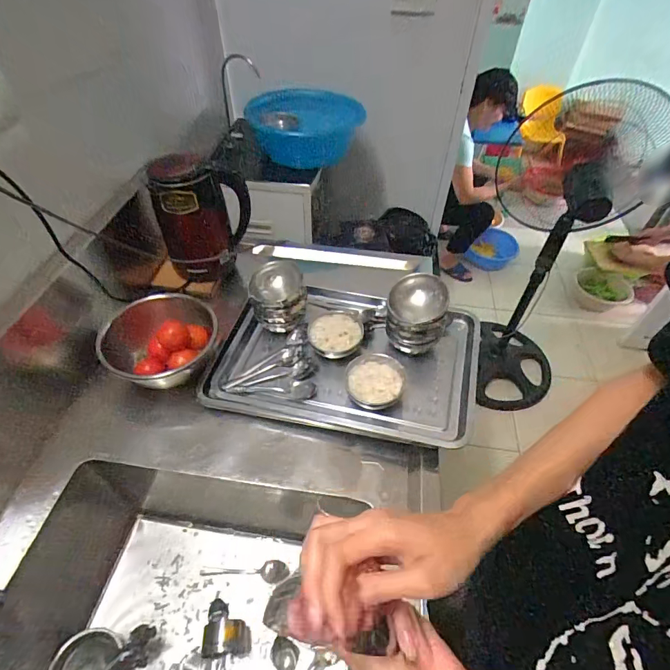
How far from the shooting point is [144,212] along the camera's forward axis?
912mm

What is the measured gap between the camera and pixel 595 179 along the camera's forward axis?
4.259ft

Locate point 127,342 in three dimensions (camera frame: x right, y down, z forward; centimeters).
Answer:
(-40.1, 1.4, 78.4)

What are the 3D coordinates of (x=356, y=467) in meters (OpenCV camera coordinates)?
(0.037, 0.229, 0.698)

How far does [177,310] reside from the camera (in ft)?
2.704

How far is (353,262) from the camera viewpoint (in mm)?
1078

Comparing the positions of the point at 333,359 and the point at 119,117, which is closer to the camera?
the point at 333,359

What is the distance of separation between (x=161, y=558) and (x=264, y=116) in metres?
1.217

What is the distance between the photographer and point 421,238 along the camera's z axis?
57.19 inches

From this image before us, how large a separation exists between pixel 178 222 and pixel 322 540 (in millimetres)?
836

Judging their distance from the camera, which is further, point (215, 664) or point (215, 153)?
point (215, 153)

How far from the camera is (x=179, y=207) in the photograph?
2.848ft

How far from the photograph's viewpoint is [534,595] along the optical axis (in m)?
0.363

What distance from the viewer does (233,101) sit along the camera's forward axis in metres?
1.267

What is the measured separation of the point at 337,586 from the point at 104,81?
1.286m

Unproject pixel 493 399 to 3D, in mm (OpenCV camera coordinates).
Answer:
(697, 284, 1785)

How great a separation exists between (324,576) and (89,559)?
0.758m

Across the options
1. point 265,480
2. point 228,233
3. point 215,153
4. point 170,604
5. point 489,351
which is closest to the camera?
point 265,480

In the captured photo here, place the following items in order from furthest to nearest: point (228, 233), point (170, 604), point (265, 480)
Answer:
point (228, 233)
point (170, 604)
point (265, 480)

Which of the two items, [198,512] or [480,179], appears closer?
[198,512]

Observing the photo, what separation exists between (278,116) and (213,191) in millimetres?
462

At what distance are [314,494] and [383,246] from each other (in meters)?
0.938

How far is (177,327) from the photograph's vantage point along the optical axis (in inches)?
31.11
